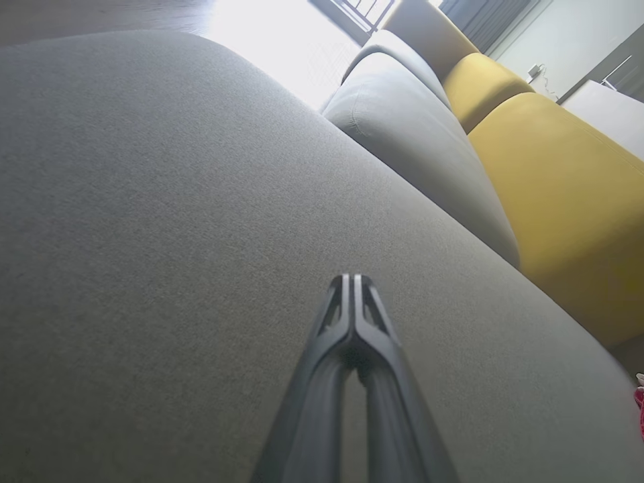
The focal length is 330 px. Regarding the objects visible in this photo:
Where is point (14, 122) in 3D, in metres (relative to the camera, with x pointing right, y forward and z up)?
(-0.170, 0.189, 0.066)

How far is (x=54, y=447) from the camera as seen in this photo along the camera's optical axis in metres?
0.123

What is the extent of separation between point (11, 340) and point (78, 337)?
0.072ft

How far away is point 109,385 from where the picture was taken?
5.52 inches

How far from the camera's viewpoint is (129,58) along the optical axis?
11.69 inches

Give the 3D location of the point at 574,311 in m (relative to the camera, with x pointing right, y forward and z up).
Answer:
(0.609, 0.726, -0.169)

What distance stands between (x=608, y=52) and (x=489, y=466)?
2147 millimetres

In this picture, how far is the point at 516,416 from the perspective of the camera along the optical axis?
0.260 meters

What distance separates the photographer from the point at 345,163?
1.253 feet

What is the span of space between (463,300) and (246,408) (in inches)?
9.76

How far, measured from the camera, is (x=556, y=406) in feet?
0.989

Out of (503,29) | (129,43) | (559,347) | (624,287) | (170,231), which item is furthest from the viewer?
(503,29)

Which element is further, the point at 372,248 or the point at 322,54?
the point at 322,54

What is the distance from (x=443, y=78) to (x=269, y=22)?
139.5 centimetres

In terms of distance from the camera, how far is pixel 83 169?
19.0 centimetres

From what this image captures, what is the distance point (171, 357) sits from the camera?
0.514 ft

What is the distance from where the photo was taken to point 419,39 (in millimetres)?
2500

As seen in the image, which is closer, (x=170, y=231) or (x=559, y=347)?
(x=170, y=231)

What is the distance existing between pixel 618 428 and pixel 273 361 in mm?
472

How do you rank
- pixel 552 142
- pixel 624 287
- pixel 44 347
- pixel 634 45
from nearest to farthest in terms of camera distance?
pixel 44 347
pixel 624 287
pixel 552 142
pixel 634 45

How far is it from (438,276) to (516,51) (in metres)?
3.058

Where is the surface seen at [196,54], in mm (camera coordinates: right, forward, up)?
(-135, 371, 203)

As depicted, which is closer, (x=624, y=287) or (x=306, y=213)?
(x=306, y=213)
